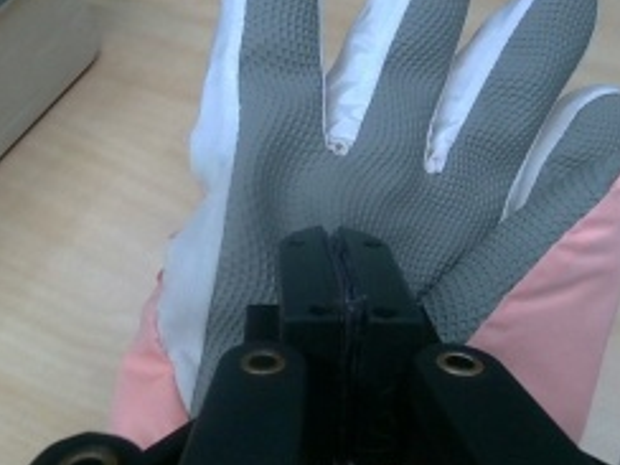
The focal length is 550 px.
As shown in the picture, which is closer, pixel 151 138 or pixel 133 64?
pixel 151 138

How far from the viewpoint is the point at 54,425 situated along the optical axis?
0.22 metres

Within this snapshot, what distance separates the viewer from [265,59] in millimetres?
130

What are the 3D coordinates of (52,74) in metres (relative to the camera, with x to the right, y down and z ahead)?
(-0.148, -0.090, 0.309)

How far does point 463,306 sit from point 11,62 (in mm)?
263

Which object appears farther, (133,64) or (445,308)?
(133,64)

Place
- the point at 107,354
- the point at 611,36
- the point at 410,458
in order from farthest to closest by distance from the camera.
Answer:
the point at 611,36
the point at 107,354
the point at 410,458

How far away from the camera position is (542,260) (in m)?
0.12

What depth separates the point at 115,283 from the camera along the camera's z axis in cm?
25.5

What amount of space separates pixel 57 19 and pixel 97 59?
5.2cm

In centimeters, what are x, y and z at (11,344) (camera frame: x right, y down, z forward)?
(-13.4, 5.0, 23.7)

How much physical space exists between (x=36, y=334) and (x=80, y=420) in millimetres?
48

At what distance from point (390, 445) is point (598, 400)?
0.18 meters

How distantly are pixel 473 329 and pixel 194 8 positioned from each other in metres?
0.33

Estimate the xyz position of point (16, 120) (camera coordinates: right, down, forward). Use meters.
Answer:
(-0.162, -0.062, 0.295)

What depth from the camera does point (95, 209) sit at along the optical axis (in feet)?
0.92

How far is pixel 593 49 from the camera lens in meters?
0.35

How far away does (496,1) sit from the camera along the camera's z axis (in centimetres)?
38.0

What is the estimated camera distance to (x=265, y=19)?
0.13 meters

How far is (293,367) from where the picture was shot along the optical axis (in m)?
0.07

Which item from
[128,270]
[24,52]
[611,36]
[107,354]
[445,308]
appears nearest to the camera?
[445,308]

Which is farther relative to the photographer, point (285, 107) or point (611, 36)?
point (611, 36)

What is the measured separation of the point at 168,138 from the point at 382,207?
8.14 inches
